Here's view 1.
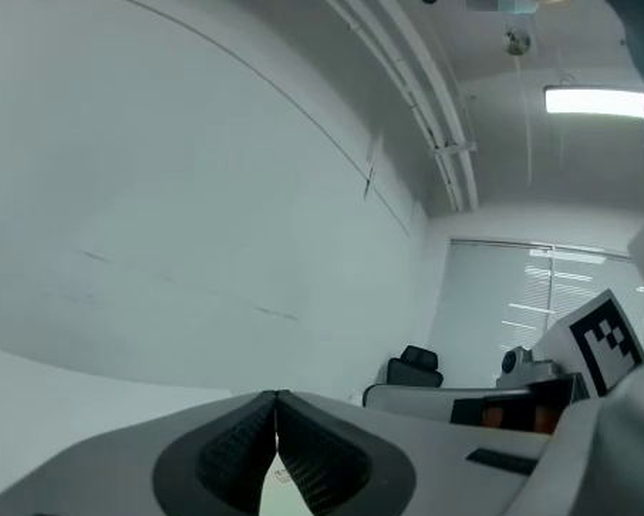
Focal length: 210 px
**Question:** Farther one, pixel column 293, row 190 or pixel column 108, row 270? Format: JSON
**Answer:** {"result": "pixel column 293, row 190"}

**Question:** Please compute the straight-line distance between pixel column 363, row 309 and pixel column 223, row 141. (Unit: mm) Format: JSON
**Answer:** {"result_mm": 1352}

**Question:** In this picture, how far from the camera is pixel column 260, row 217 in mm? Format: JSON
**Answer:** {"result_mm": 908}

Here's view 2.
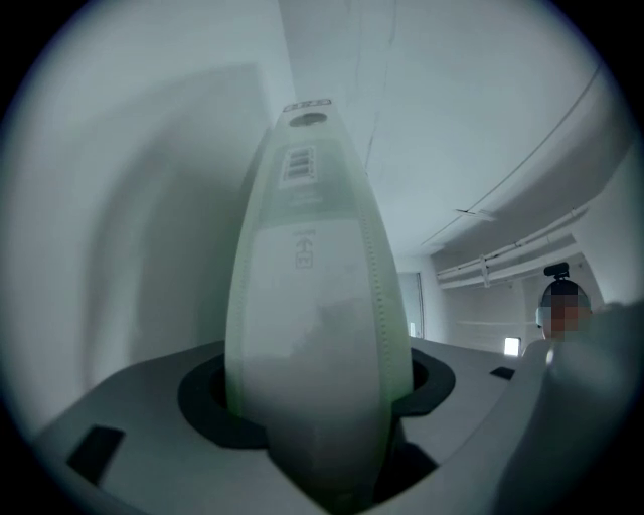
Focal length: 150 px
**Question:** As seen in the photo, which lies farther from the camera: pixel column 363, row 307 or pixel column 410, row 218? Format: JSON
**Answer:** {"result": "pixel column 410, row 218"}

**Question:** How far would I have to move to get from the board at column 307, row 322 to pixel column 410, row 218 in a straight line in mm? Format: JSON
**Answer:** {"result_mm": 1512}

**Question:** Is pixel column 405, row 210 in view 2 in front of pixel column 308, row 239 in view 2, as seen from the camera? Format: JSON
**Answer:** {"result": false}

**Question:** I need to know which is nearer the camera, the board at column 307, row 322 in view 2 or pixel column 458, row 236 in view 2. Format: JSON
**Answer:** {"result": "board at column 307, row 322 in view 2"}

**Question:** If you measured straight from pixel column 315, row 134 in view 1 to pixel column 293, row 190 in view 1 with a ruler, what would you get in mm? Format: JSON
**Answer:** {"result_mm": 382}

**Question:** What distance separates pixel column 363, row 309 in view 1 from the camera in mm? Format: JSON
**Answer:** {"result_mm": 1563}

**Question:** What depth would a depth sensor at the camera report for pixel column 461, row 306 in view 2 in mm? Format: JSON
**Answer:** {"result_mm": 1903}

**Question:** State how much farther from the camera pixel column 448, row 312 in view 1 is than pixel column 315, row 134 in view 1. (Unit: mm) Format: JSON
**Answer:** {"result_mm": 944}

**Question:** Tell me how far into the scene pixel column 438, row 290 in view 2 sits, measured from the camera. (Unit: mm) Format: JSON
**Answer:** {"result_mm": 2054}

